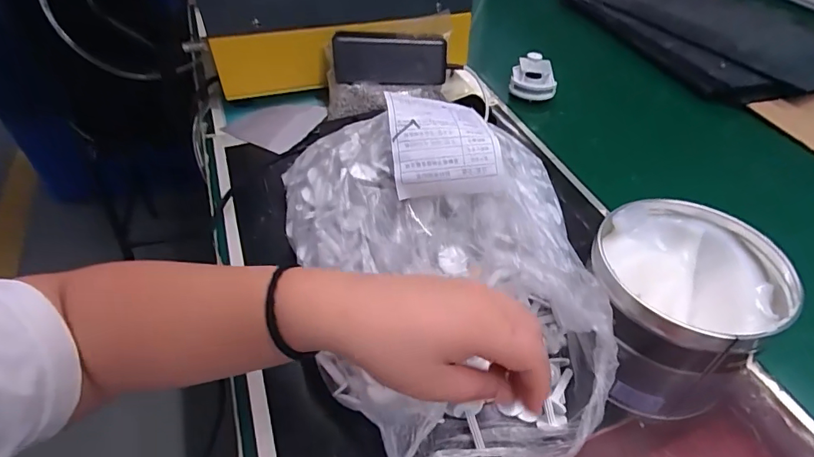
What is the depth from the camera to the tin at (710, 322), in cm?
34.0
